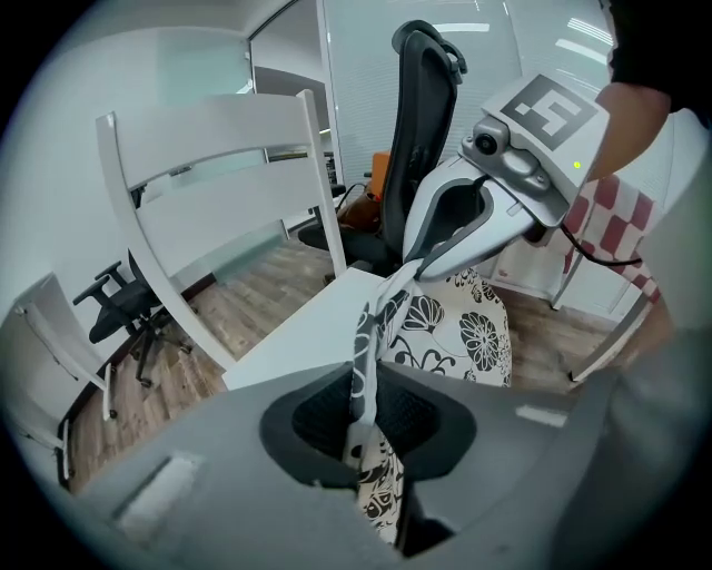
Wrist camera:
Q1. Ranking point column 275, row 244 and point column 224, row 316 by distance from the camera, which comes out farther?
(A) point column 224, row 316
(B) point column 275, row 244
A1. (B)

Q2. the depth at point column 247, row 380?
(A) 0.46 meters
(B) 0.06 meters
(C) 0.12 meters
(D) 0.23 meters
A2. (D)

Q3. i need the depth for point column 287, row 288
(A) 1.15 meters
(B) 1.88 meters
(C) 0.70 meters
A3. (A)

Q4. How far does point column 223, row 354 sit from point column 366, row 205?
(A) 0.54 meters
(B) 0.29 meters
A4. (A)

Q5. What's the straight distance from point column 328, row 338 over to point column 247, row 380?
(A) 0.36 meters
(B) 0.16 meters
A5. (B)

Q6. Can you tell how far point column 366, row 205 is from the camera?
(A) 1.04 meters
(B) 0.52 meters
(C) 0.26 meters
A6. (B)

